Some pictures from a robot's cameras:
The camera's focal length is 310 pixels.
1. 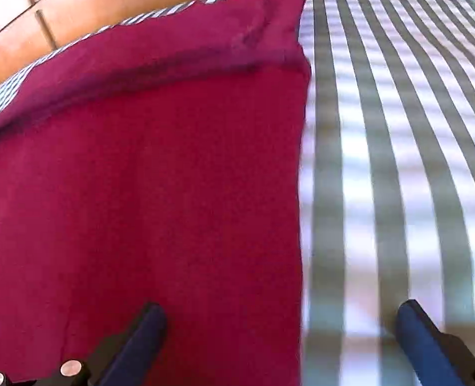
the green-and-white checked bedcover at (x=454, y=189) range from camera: 14 centimetres
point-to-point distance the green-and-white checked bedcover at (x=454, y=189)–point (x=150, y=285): 16 centimetres
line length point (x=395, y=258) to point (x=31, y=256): 22 centimetres
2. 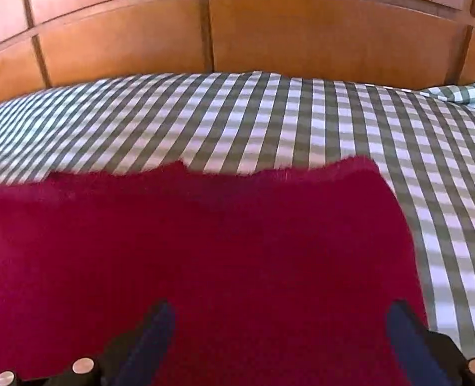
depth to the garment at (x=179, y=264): 19 centimetres
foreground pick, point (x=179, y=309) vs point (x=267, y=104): point (x=179, y=309)
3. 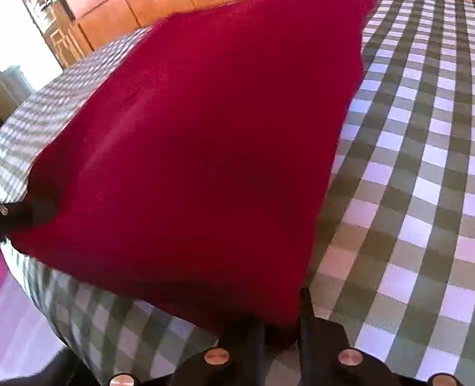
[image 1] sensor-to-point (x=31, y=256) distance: 17 centimetres
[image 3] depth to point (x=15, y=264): 27 centimetres
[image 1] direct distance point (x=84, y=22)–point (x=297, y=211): 70 centimetres
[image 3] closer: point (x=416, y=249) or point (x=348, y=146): point (x=416, y=249)
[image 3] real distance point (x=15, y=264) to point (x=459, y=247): 39 centimetres
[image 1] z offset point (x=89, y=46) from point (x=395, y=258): 18 centimetres
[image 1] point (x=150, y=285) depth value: 14 centimetres
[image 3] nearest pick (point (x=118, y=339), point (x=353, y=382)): point (x=353, y=382)
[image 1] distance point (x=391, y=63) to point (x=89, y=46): 31 centimetres
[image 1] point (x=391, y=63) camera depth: 22 centimetres
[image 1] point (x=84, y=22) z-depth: 56 centimetres
